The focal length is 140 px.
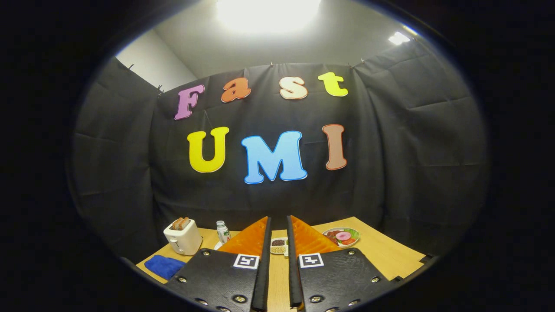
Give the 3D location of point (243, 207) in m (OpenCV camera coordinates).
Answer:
(-0.239, 0.335, 0.844)

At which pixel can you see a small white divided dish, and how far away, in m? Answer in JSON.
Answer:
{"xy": [279, 245], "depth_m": 0.615}

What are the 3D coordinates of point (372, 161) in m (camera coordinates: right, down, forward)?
(0.612, 0.002, 0.820)

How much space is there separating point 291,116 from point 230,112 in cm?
40.7

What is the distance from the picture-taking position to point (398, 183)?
67.5 cm

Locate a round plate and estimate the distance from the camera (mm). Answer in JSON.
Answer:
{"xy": [343, 236], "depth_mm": 596}

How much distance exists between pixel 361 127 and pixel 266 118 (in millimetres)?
649

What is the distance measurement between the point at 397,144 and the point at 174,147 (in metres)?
1.563

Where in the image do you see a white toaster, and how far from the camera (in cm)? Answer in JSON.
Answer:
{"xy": [182, 238], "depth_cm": 43.6}

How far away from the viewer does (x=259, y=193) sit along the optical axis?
33.43 inches

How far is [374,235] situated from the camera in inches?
21.71

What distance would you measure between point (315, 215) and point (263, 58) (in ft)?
5.353

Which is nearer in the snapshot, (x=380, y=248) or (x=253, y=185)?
(x=380, y=248)

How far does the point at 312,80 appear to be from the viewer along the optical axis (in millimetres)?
881

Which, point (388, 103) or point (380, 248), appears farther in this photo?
point (388, 103)

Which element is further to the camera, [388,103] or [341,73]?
[341,73]

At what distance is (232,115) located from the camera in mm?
870

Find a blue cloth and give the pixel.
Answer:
[164, 265]

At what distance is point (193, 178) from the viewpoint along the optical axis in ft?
2.762

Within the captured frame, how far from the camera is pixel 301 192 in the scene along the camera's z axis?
854 mm

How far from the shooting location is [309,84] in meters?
0.880

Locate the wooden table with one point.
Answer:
[381, 256]

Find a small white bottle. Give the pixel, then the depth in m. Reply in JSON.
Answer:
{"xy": [223, 232], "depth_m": 0.573}
